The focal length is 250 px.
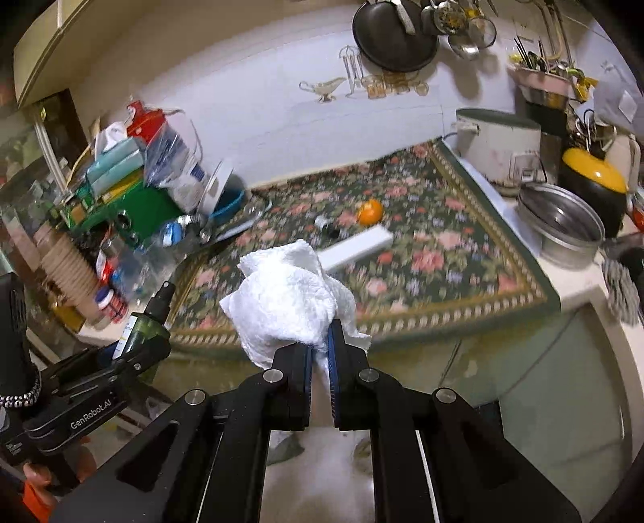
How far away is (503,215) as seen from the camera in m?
0.413

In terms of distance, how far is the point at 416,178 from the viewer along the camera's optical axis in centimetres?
62.4

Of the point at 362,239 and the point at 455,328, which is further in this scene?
the point at 362,239

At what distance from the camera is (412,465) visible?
39mm

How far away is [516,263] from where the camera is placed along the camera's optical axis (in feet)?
1.064

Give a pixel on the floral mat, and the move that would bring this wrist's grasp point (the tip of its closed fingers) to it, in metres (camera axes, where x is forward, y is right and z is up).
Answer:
[423, 258], offset (0.270, 0.187, 0.050)

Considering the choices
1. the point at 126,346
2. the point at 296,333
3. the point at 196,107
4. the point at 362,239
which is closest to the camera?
the point at 296,333

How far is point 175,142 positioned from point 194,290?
1.363 feet

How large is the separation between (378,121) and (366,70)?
0.160 meters

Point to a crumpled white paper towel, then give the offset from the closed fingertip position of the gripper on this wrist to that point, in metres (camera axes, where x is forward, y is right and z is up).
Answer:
(286, 302), offset (-0.011, -0.015, 0.019)

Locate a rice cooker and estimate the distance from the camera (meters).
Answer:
(499,145), 0.383 meters

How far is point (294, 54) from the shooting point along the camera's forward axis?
0.487 meters

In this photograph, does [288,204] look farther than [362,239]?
Yes

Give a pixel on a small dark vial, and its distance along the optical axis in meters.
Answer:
(326,225), 0.508 meters

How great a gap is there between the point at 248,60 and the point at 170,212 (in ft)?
1.617

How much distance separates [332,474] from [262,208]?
99.2 cm

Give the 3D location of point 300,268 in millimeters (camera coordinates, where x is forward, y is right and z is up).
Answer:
(129, -7, -1)

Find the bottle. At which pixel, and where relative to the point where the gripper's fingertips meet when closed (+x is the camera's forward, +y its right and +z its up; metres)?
[141,326], offset (0.029, -0.139, -0.012)

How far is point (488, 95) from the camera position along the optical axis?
0.480 metres

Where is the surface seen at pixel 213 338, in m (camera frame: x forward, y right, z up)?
(0.383, -0.171, -0.124)

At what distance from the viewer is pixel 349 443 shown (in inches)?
30.92

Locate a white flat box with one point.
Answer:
(358,248)

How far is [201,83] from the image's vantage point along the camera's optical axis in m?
0.534
